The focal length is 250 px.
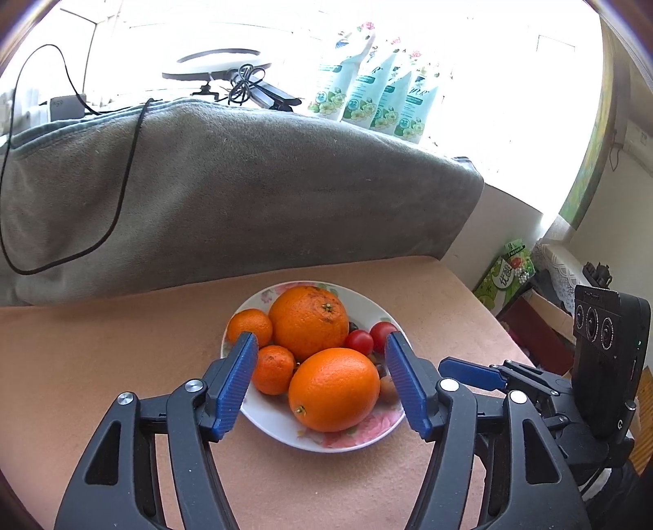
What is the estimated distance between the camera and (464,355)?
281 millimetres

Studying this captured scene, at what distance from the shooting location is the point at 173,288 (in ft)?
0.793

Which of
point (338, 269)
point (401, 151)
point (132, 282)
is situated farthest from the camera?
point (338, 269)

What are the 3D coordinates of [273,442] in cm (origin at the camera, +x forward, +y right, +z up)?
(16.4, -3.9, -13.7)

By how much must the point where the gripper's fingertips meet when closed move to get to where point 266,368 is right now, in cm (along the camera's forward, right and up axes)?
(4.3, -4.1, -3.8)

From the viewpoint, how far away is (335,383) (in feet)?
0.503

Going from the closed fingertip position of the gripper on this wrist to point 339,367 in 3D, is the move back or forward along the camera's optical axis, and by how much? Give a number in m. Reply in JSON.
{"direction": "forward", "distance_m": 0.032}

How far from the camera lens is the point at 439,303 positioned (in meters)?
0.351

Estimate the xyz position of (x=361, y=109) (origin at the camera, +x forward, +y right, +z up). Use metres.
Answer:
(0.384, 0.071, 0.295)

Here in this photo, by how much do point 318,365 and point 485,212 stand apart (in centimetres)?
50.0

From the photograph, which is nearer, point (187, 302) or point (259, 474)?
point (259, 474)

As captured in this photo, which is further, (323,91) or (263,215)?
(323,91)

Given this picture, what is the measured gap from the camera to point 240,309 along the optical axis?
0.740 feet

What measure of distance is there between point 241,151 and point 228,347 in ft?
0.532

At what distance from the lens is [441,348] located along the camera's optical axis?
0.930 feet

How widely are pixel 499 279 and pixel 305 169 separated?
0.711m

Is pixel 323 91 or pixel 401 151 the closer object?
pixel 401 151

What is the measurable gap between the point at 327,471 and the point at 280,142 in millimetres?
276

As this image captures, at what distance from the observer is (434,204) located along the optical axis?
0.342 m

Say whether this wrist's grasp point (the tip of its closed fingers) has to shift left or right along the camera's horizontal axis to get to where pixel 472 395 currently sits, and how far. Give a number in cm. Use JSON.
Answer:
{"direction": "right", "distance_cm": 5.0}

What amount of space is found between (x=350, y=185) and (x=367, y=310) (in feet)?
0.452

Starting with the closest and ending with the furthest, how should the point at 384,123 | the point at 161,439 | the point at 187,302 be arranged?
1. the point at 161,439
2. the point at 187,302
3. the point at 384,123

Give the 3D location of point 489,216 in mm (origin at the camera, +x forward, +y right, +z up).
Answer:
(471, 381, 125)

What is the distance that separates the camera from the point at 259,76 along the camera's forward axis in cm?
23.5

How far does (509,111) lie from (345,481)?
217.8 cm

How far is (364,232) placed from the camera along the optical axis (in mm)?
324

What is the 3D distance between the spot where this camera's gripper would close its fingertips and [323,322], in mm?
73
